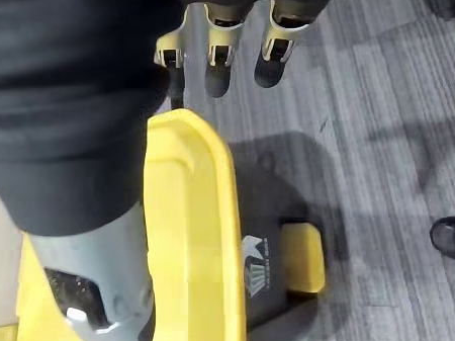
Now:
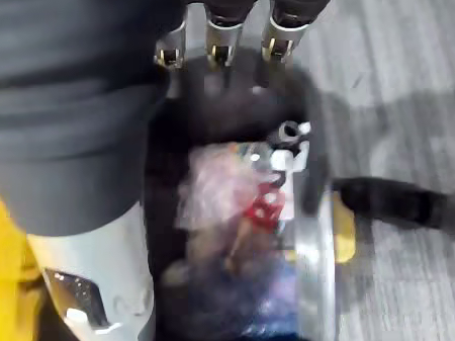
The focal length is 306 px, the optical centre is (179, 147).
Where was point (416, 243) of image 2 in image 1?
[379, 270]
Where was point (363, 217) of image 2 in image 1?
[332, 246]
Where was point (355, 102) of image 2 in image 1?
[322, 143]
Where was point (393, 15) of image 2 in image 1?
[351, 66]
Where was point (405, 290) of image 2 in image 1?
[374, 316]
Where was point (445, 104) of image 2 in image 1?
[398, 143]
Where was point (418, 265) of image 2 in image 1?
[382, 292]
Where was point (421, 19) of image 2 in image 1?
[374, 69]
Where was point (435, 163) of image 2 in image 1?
[392, 196]
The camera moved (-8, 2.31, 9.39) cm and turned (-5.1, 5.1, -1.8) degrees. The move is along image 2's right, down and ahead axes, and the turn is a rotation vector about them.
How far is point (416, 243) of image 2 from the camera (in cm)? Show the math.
In image 1: (379, 270)
Lens distortion: small
Without the rotation = (379, 270) rotated by (5.1, -5.1, 1.8) degrees = (334, 239)
Shift in x = 334 - 416 = -82 px
Pixels from centre = 334 - 179 = 155 px
Depth = (focal length * move right - pixels from centre * move ahead) / shift = (306 * (-8) - 155 * 9.39) / (-82) = (-2448 - 1455.45) / (-82) = -3903.45 / (-82) = 47.6 cm
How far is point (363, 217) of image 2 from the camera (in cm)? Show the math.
In image 1: (332, 246)
Lens distortion: small
Without the rotation = (332, 246) rotated by (5.1, -5.1, 1.8) degrees = (294, 218)
Shift in x = 294 - 363 = -69 px
Pixels from centre = 294 - 179 = 115 px
Depth = (focal length * move right - pixels from centre * move ahead) / shift = (306 * (-8) - 115 * 9.39) / (-69) = (-2448 - 1079.85) / (-69) = -3527.85 / (-69) = 51.1 cm
